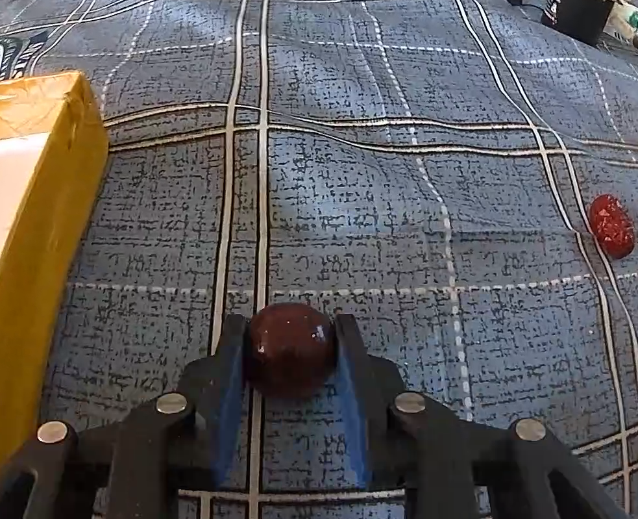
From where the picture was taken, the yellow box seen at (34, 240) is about 10.5cm away.
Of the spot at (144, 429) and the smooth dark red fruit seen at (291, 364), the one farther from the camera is the smooth dark red fruit seen at (291, 364).
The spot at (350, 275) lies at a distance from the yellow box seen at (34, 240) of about 10.9cm.
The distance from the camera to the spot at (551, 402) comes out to 12.0cm.
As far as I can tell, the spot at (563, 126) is 19.2cm from the camera.
